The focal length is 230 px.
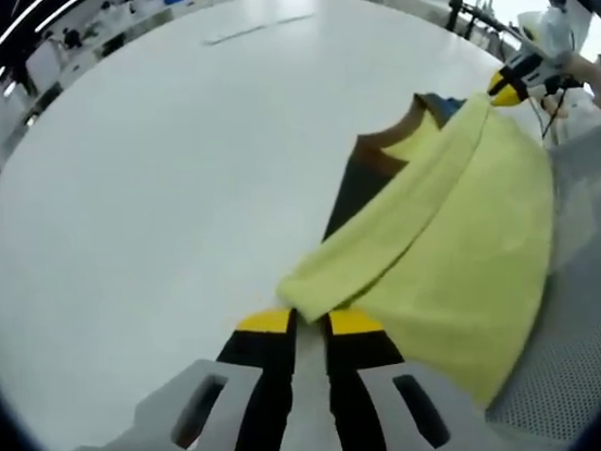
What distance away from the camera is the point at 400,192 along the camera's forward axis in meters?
0.149

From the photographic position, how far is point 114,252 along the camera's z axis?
14.1cm

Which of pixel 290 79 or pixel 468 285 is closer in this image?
pixel 468 285

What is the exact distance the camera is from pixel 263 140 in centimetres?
18.3

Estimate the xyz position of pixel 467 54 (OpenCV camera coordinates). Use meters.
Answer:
(0.418, -0.418, 0.336)

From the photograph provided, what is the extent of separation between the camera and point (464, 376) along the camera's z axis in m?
0.096

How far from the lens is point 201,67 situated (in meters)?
0.261

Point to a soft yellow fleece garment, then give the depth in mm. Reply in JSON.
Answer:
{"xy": [462, 238], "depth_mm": 136}

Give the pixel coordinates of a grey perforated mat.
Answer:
(590, 336)

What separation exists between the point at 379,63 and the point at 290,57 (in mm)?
128

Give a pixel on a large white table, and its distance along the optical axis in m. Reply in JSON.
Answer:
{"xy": [166, 172], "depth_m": 0.172}

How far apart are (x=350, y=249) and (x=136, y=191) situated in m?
0.183

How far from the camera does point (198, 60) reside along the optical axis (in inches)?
10.94

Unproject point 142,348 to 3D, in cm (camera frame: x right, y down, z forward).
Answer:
(-10.6, 8.4, 11.2)

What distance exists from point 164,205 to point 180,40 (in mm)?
489

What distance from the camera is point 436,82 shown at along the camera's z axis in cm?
24.1

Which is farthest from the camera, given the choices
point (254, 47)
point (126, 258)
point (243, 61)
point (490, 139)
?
point (254, 47)

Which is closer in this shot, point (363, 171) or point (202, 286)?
point (202, 286)

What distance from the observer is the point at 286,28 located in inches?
13.05

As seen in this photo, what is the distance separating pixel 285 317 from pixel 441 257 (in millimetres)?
108
